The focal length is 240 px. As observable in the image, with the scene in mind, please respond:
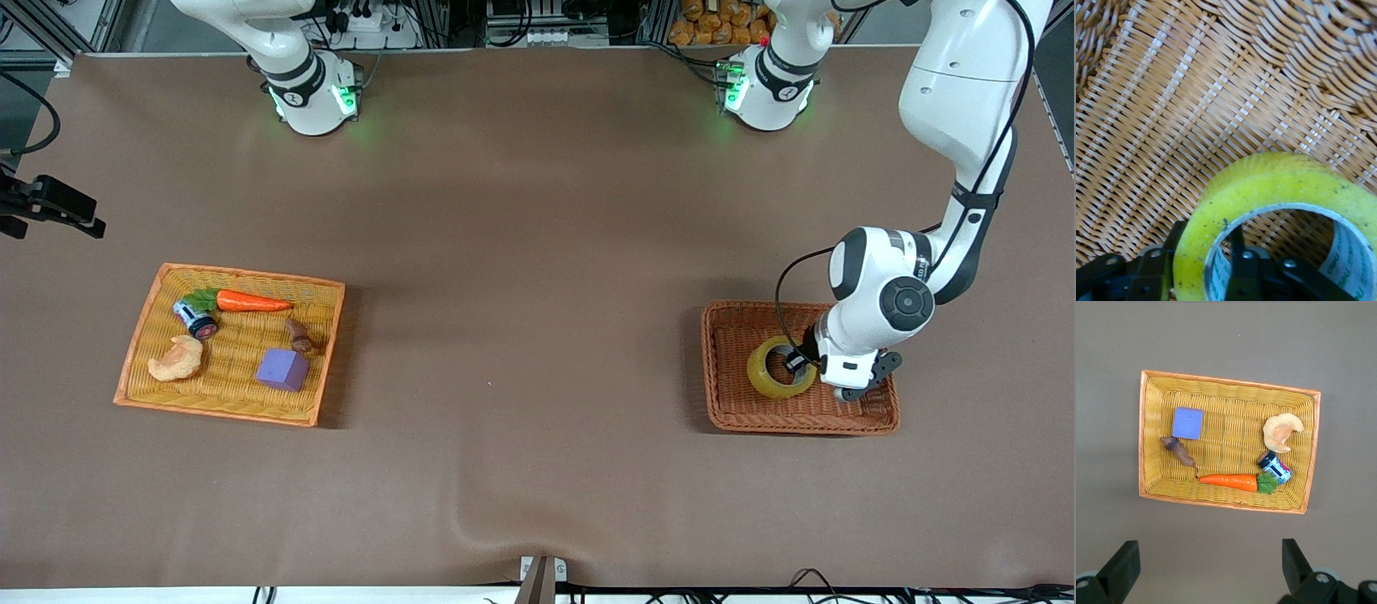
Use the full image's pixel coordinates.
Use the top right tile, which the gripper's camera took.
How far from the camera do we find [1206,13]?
0.469 ft

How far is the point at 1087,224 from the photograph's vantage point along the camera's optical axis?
17.0cm

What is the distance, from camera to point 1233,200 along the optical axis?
10.7cm

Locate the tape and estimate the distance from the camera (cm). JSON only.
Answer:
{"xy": [1271, 181], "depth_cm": 10.5}

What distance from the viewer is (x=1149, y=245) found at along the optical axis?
0.17 meters

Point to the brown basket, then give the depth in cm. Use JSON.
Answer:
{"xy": [1177, 94], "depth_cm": 15.4}

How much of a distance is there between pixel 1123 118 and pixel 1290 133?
0.11m

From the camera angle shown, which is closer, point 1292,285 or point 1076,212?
point 1292,285

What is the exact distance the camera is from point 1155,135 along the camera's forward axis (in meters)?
0.16

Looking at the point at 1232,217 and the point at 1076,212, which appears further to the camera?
the point at 1076,212

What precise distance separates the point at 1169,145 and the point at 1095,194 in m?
0.06

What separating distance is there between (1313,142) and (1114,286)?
131mm

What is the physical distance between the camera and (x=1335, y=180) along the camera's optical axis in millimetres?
104

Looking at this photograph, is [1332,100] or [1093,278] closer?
[1093,278]

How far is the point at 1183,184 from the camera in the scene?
161 mm

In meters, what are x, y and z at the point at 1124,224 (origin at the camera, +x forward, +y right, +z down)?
(0.167, -0.072, 0.051)

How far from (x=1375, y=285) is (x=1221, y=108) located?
0.398 ft

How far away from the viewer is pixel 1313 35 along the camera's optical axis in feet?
0.38

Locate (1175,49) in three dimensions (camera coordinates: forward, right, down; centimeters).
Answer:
(14.8, -3.1, -6.2)
